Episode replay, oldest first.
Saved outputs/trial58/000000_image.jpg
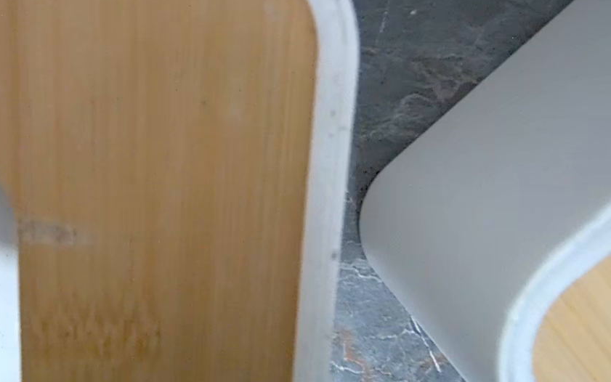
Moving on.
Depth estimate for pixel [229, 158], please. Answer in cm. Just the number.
6.7
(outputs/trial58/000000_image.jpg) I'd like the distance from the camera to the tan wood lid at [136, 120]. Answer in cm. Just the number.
6.2
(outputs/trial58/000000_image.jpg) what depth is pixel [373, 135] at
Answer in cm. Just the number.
13.7
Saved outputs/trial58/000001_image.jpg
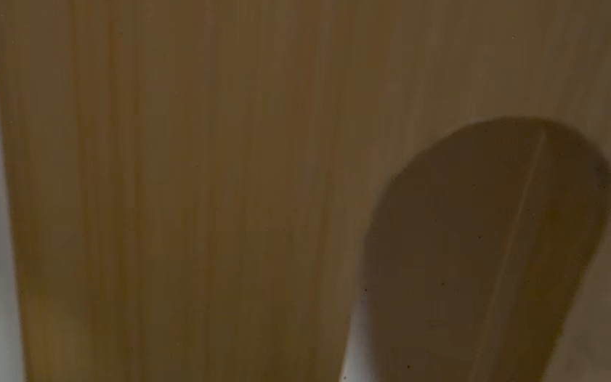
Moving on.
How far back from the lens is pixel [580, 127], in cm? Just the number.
7.7
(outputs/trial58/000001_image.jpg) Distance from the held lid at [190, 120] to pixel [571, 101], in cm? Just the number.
5.0
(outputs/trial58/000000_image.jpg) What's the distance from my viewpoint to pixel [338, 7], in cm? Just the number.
6.6
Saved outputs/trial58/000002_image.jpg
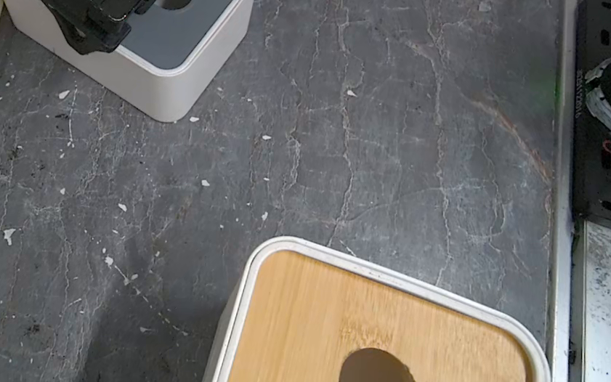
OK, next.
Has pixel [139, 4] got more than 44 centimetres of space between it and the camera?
Nope.
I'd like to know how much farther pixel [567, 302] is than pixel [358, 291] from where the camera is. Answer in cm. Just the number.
15.9
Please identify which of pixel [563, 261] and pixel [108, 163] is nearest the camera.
pixel [108, 163]
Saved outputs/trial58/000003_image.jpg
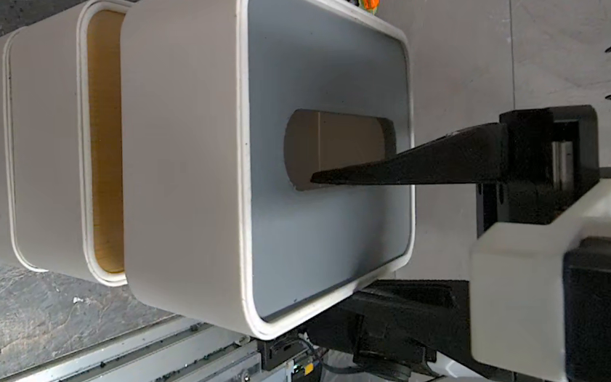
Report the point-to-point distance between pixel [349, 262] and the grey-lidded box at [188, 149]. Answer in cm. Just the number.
10.2
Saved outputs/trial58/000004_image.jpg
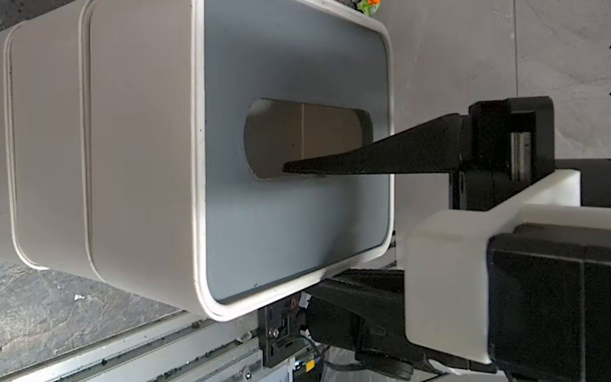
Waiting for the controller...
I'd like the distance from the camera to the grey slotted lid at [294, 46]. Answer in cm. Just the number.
21.3
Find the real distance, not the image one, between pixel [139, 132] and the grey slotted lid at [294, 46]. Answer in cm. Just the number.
8.1
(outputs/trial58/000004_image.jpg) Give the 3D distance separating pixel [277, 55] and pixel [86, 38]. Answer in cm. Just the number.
7.9
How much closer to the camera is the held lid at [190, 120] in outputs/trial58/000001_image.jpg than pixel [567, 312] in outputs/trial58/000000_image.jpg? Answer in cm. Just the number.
3.4
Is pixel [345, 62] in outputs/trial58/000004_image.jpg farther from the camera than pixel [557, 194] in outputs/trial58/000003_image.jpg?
Yep.
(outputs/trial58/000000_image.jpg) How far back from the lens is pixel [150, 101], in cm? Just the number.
6.2
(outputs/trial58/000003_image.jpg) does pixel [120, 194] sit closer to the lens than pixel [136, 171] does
Nope.
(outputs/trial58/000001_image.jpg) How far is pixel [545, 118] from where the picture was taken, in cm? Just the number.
7.3
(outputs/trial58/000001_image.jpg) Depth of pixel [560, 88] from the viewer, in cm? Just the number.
7.3
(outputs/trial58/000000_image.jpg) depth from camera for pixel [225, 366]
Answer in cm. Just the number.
7.3
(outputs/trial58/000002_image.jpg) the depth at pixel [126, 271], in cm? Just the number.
31.1
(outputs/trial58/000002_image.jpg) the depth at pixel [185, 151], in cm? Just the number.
35.4
